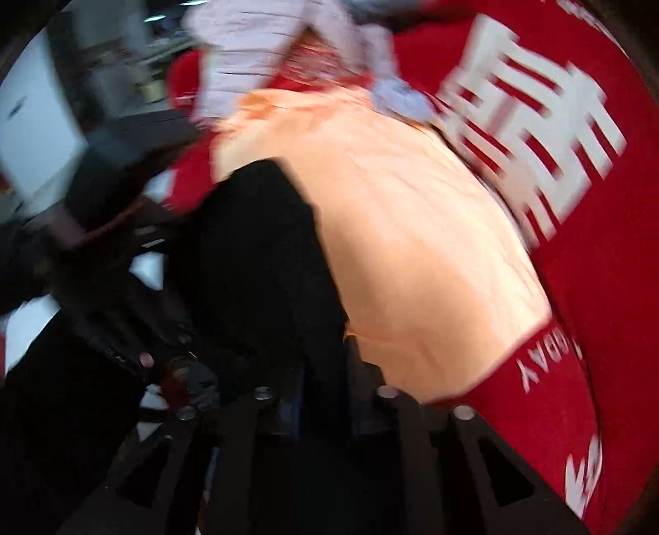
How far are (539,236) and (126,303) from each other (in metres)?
0.457

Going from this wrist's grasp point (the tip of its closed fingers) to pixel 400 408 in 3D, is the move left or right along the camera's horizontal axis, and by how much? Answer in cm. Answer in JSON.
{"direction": "right", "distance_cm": 2.2}

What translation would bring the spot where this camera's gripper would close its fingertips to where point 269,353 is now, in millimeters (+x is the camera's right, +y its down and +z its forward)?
(-31, 4, 4)

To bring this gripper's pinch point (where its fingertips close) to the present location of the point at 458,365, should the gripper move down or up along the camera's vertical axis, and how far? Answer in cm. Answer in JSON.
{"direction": "down", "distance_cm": 4.0}

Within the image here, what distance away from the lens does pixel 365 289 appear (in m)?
0.234

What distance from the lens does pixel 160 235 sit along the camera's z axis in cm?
14.3

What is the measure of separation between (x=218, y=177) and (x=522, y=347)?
45.0 centimetres

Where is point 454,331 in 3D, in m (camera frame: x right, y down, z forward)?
(0.123, 0.048, 0.216)

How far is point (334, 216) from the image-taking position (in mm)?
272

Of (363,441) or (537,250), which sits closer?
(363,441)

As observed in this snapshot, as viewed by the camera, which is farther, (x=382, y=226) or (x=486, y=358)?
(x=382, y=226)

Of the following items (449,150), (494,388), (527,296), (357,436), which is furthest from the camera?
(449,150)

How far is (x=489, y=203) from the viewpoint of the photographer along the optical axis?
0.314 m

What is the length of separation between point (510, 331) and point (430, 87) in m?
0.427

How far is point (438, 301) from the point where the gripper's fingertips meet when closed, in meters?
0.151

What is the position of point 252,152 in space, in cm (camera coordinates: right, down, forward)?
(-10.6, -18.8, 33.0)

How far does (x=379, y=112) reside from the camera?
0.401m

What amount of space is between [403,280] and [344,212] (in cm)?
9.9

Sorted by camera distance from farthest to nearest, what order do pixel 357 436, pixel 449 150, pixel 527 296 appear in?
pixel 449 150 → pixel 527 296 → pixel 357 436

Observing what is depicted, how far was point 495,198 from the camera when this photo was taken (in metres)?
0.326

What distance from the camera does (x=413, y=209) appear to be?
0.287 meters

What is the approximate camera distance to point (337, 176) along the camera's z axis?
0.302 meters

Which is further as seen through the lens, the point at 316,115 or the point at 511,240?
the point at 316,115

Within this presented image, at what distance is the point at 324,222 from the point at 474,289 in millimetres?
180

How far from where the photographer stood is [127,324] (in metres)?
0.102

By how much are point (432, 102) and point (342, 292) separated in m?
0.388

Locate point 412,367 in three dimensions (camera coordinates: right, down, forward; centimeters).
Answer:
(7.5, 7.4, 19.7)
